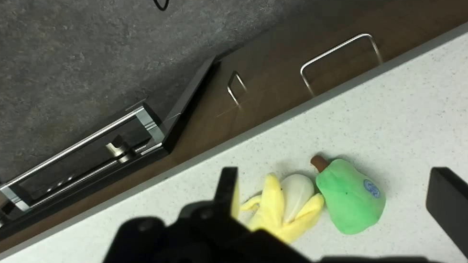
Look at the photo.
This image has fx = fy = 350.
How far is the banana plush toy @ (287, 214) to the green pear plush @ (355, 200) (meters)? Number only.
=> 0.077
How much jaw opening does the green pear plush @ (355, 200) require (meters)? Number only.
=> 0.056
From the camera, how far is the banana plush toy @ (287, 214) (meters)? Number only.
=> 0.398
How far does the camera sit from the green pear plush @ (355, 200) (meters)? Number only.
=> 0.381
What's the biggest dimension of the green pear plush @ (355, 200) (meters)? Number only.
=> 0.081
